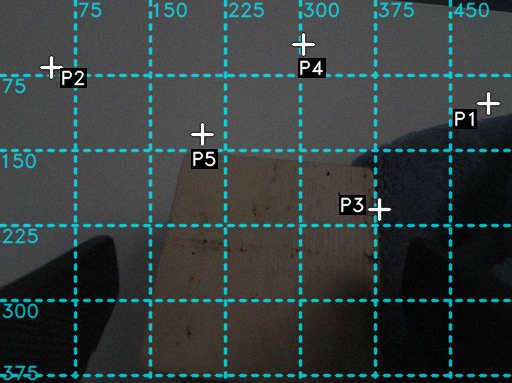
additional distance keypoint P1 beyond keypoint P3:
0.100 m
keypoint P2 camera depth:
0.267 m
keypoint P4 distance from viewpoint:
0.280 m
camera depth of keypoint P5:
0.247 m
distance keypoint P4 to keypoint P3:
0.159 m
